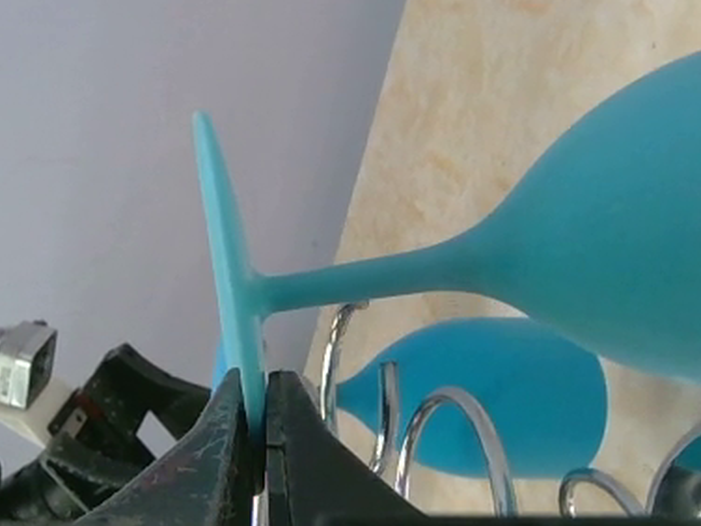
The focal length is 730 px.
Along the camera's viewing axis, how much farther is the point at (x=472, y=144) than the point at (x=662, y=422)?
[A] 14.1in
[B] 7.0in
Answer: B
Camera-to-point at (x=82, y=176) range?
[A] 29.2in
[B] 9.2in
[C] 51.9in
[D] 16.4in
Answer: A
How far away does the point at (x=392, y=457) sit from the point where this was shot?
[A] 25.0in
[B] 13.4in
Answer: B
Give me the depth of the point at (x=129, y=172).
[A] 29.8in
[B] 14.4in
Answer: A
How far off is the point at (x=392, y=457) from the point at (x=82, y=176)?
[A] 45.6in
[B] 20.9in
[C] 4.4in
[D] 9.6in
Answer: B
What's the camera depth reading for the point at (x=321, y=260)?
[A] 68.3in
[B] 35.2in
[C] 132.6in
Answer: B
